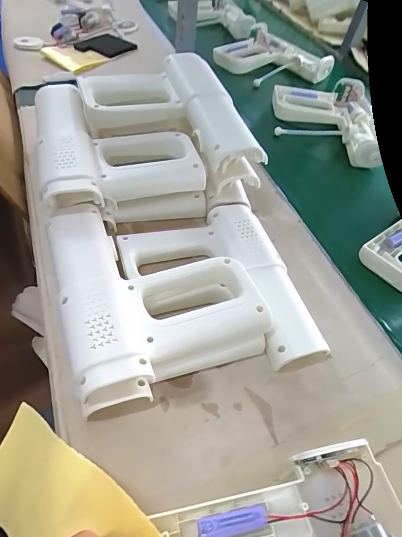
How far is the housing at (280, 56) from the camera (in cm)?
73.5
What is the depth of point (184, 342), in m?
0.315
